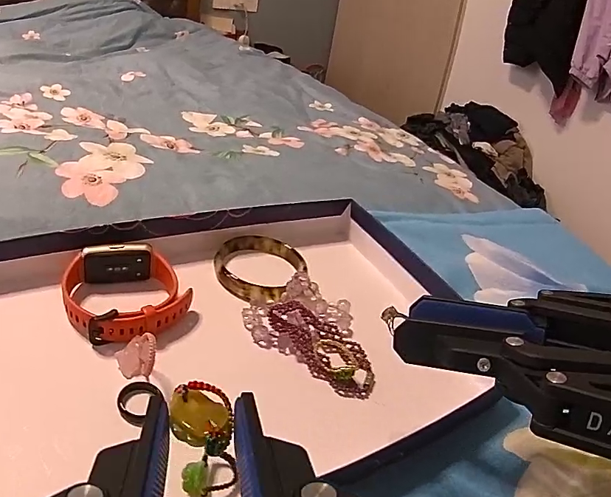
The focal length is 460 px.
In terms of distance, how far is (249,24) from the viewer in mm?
2266

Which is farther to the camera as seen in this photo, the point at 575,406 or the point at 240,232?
the point at 240,232

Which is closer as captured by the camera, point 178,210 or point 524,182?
point 178,210

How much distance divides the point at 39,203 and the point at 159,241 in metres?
0.215

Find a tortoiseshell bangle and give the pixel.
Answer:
(261, 266)

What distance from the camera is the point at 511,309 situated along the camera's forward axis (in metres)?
0.176

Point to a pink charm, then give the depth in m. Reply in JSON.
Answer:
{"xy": [137, 354], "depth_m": 0.206}

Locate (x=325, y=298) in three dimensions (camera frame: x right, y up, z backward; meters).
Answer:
(0.013, -0.032, -0.296)

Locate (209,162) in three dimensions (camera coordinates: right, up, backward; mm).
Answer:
(-127, 118, -600)

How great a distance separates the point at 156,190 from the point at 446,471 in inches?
16.02

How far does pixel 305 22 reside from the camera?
2.422 meters

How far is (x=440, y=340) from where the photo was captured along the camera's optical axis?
0.539 ft

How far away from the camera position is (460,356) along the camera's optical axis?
6.12 inches

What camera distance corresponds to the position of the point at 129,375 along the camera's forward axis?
0.201 metres

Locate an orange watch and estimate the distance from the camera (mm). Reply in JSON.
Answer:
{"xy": [119, 289], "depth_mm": 251}

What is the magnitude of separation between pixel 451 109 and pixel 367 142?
39.16 inches

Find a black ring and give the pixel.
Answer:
[135,402]

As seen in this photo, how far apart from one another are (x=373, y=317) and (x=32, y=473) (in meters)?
0.217

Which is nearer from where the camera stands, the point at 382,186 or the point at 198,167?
the point at 198,167

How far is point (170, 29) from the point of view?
1606mm

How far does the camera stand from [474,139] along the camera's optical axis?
1.627m

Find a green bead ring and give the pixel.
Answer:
(205, 475)
